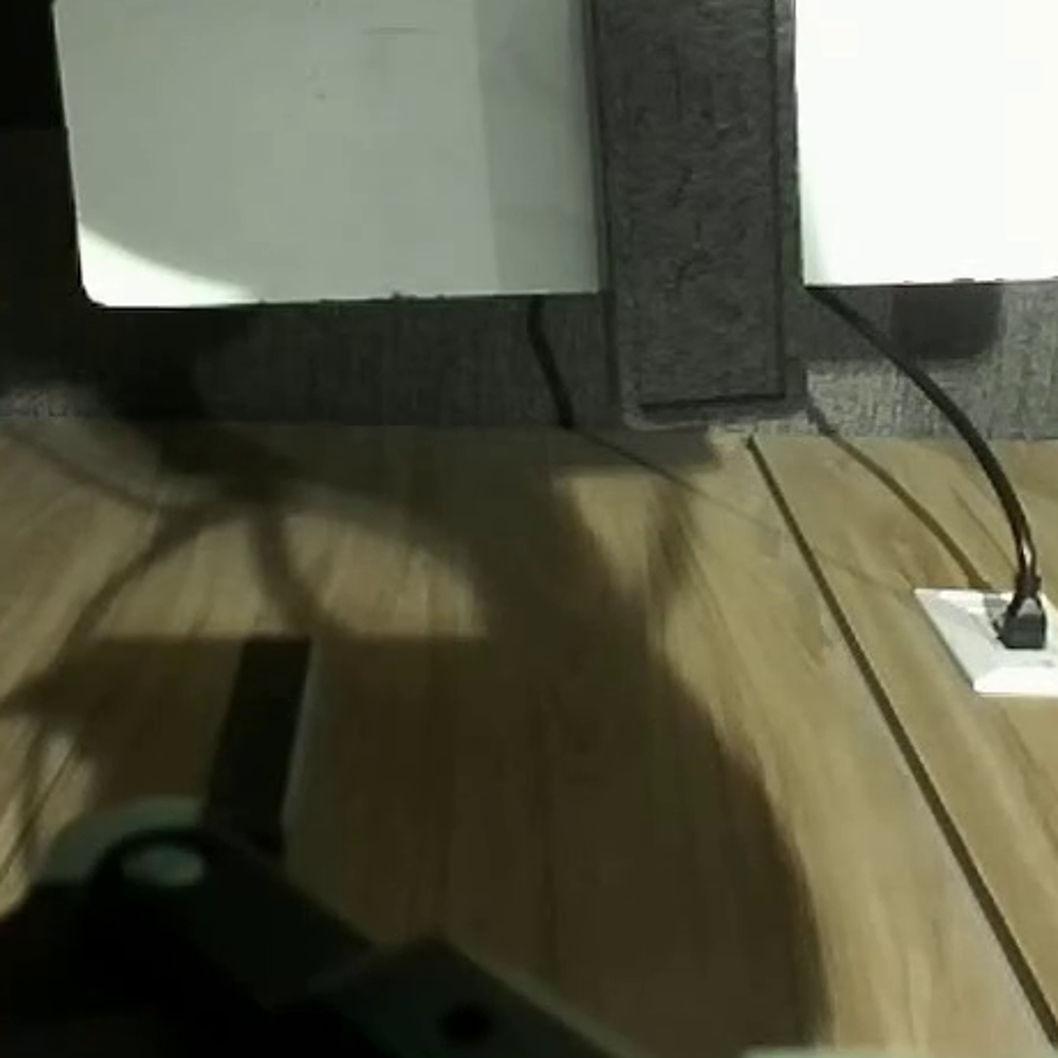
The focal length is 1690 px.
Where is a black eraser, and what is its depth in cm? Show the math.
Location: (700, 152)
Endpoints: (593, 180), (796, 173)
Apparent size = √((796 − 593)² + (180 − 173)²) = 203 px
Real size ≈ 5.2 cm
Depth = focal length × real size ÷ apparent size = 1690 × 5.2 ÷ 203 = 43.3 cm
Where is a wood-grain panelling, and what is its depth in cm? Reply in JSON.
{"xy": [608, 656], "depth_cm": 100.2}
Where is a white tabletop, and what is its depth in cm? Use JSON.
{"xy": [309, 127], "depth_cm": 45.2}
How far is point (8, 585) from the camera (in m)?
1.101
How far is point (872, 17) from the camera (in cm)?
43.7
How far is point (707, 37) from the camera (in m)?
0.430
